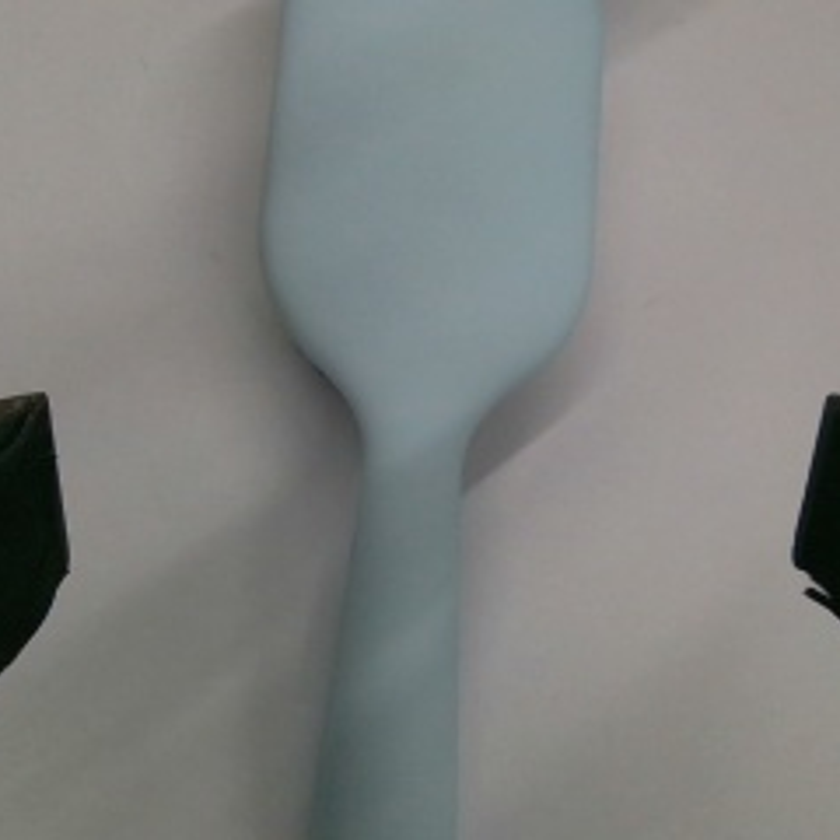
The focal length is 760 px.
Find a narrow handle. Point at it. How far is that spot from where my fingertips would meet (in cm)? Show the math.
Where the fingertips would meet: at (448, 433), depth ~ 11.2 cm
Narrow handle: at (390, 743), depth ~ 13.9 cm
Forward = object depth - fingertip depth = 13.9 - 11.2 = 2.7 cm
Right of the fingertips ~ -0.8 cm
Down from the fingertips ~ 5.7 cm
Distance = sqrt(forward**2 + right**2 + down**2) = sqrt(2.7**2 + (-0.8)**2 + 5.7**2) = 6.4 cm
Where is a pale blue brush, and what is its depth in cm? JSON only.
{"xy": [435, 110], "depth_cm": 15.1}
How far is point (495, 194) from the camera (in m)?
0.152
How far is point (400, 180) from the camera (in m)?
0.150
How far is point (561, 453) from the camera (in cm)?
18.6
